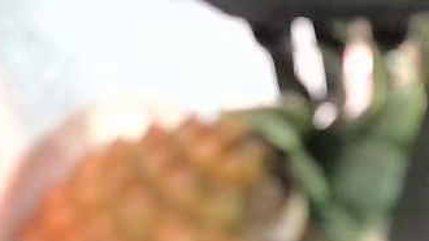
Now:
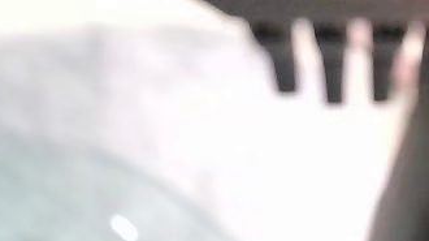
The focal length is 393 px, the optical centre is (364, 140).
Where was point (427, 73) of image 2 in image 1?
on the gripper
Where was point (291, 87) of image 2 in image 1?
moved
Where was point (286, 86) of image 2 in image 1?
moved
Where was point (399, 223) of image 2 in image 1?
on the gripper
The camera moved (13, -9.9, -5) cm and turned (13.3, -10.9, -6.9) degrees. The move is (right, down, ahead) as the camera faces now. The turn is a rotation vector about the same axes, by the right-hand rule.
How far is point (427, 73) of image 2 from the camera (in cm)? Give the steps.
Same point in image 1: it moves with the camera, so can't triangulate
Estimated depth ≈ 6.3 cm
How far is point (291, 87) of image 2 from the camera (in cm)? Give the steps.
Same point in image 1: it moved, so can't triangulate
Estimated depth ≈ 18.6 cm
